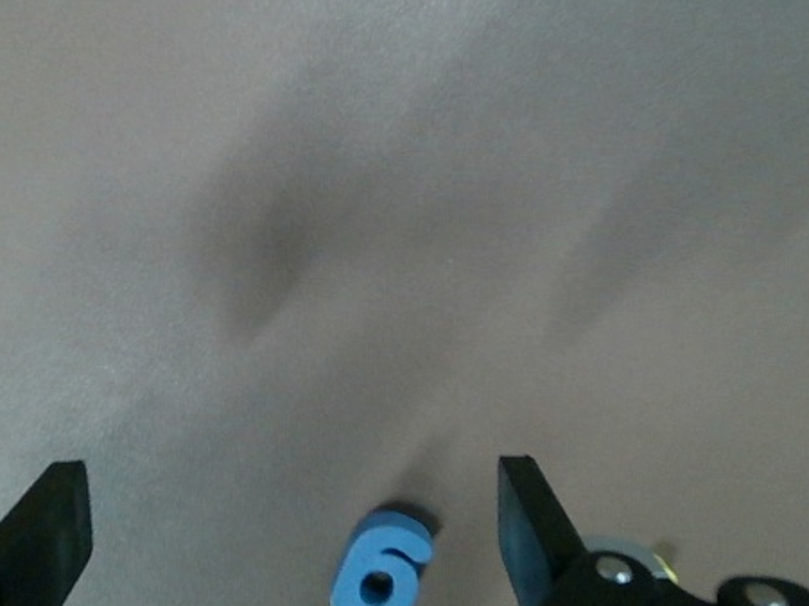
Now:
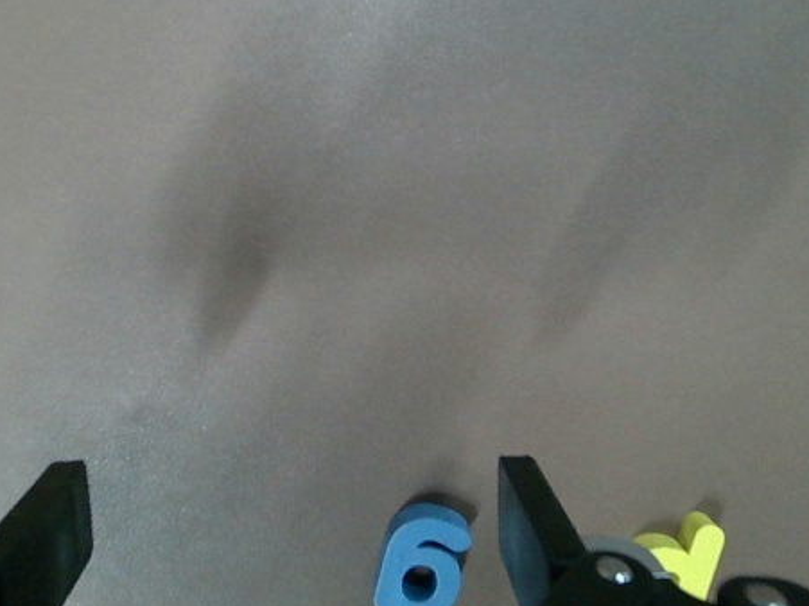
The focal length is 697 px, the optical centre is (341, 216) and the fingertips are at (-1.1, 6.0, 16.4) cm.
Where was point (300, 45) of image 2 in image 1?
[333, 53]
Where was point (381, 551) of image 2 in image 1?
[343, 553]
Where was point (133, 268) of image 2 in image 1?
[140, 247]
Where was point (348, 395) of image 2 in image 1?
[341, 395]
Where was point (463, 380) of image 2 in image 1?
[458, 385]
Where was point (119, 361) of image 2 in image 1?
[113, 335]
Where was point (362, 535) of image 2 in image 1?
[327, 535]
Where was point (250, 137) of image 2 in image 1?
[272, 136]
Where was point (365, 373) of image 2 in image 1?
[361, 373]
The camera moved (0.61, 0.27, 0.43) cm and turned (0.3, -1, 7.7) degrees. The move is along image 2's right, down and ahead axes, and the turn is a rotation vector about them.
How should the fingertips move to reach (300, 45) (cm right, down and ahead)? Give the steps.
In image 1: (333, 53)
Lens distortion: small
Without the rotation = (333, 53) rotated by (-0.3, 1, -7.7) degrees = (324, 59)
Shift in x = 324 - 300 = 24 px
Pixels from centre = 324 - 341 = -17 px
Depth = (focal length * move right - pixels from centre * move ahead) / shift = (697 * 0.61 - (-17) * 0.43) / 24 = (425.17 - (-7.31)) / 24 = 432.48 / 24 = 18.0 cm
Right of the camera = (x - centre x) * depth / focal length = (300 - 341) * 18.0 / 697 = -1.1 cm
Down from the camera = (y - centre y) * depth / focal length = (45 - 216) * 18.0 / 697 = -4.4 cm
Offset = (right, down, depth) - fingertips = (-1.1, -4.4, 18.0) - (-1.1, 6.0, 16.4) = (0.0, -10.4, 1.6) cm
Between the fingers? no
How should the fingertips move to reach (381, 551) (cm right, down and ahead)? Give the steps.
In image 1: (343, 553)
Lens distortion: small
Without the rotation = (343, 553) rotated by (-0.3, 1, -7.7) degrees = (401, 554)
Shift in x = 401 - 381 = 20 px
Pixels from centre = 401 - 341 = 60 px
Depth = (focal length * move right - pixels from centre * move ahead) / shift = (697 * 0.61 - 60 * 0.43) / 20 = (425.17 - 25.8) / 20 = 399.37 / 20 = 20.0 cm
Right of the camera = (x - centre x) * depth / focal length = (381 - 341) * 20.0 / 697 = 1.1 cm
Down from the camera = (y - centre y) * depth / focal length = (551 - 216) * 20.0 / 697 = 9.6 cm
Offset = (right, down, depth) - fingertips = (1.1, 9.6, 20.0) - (-1.1, 6.0, 16.4) = (2.2, 3.6, 3.6) cm
Between the fingers? no
